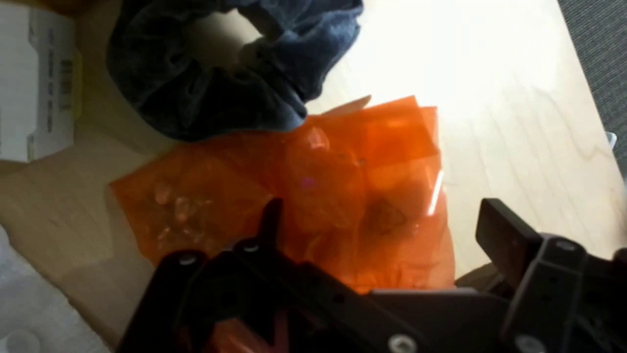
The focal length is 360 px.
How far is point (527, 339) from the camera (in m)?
0.07
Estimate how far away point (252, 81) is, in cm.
14.0
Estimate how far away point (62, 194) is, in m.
0.16
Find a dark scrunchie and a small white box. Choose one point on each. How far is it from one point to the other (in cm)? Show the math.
Dark scrunchie: pixel (323, 49), depth: about 13.9 cm
Small white box: pixel (39, 83), depth: about 11.9 cm
Offset in the image plane: about 9.6 cm
Depth offset = 13.9 - 11.9 = 2.0 cm
Total distance = sqrt(offset in the image plane^2 + depth offset^2) = sqrt(9.6^2 + 2.0^2) = 9.8 cm
